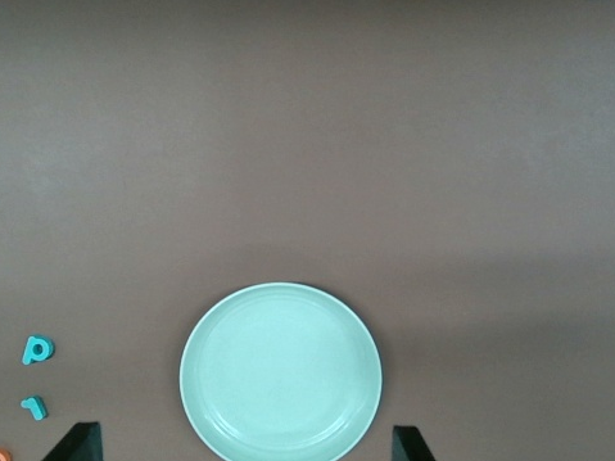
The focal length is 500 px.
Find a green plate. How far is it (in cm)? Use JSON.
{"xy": [281, 379], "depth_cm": 50.9}
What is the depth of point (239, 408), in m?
0.513
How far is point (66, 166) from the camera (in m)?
0.491
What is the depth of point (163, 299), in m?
0.505
